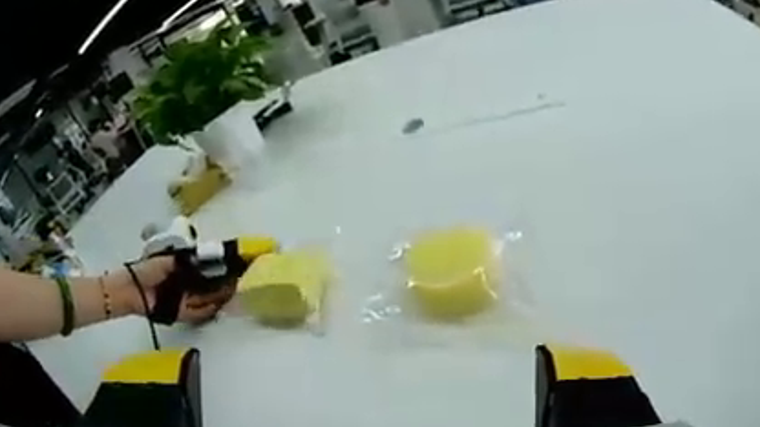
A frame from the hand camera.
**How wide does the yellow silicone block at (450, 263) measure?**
7.6 cm

